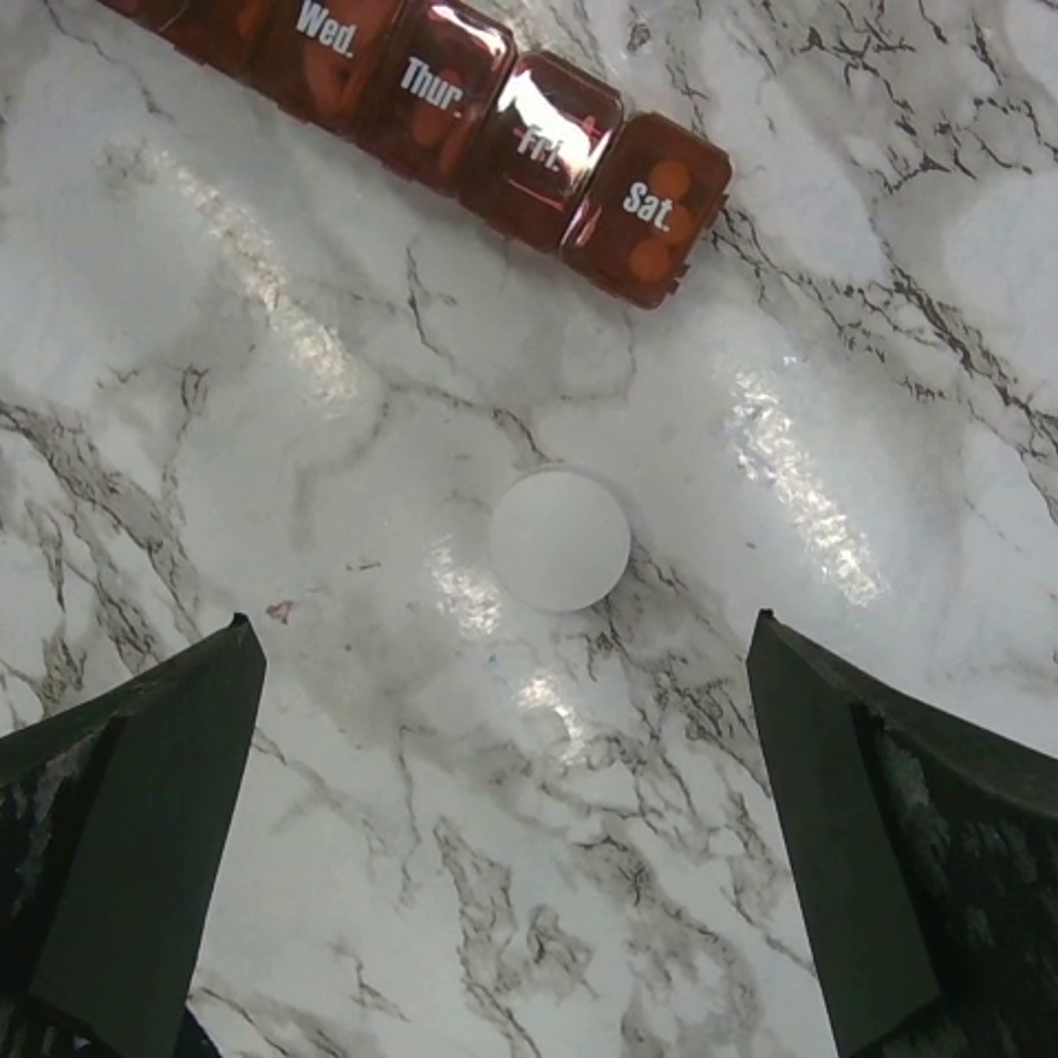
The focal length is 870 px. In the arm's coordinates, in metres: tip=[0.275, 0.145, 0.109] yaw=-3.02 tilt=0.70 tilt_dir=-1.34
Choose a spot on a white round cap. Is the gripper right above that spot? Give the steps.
White round cap: at (558, 534)
Where the gripper would land: (544, 551)
Gap right in the picture ≈ 0.005 m
Gap up in the picture ≈ 0.004 m
Picture right, in the arm's axes = (cos(yaw), sin(yaw)) = (cos(-3.02), sin(-3.02)) = (-0.993, -0.121)
Picture up, in the arm's axes = (-sin(yaw), cos(yaw)) = (0.121, -0.993)
Move = gap right × picture right + gap up × picture up = 0.005 × (-0.993, -0.121) + 0.004 × (0.121, -0.993) = (-0.004, -0.005) m
New position = tip + move = (0.275, 0.145) + (-0.004, -0.005) = (0.271, 0.140) m
Length of the move = √((-0.004)² + (-0.005)²) = 0.006 m
Lined up (within 0.02 m)? 0.006 < 0.02, so yes
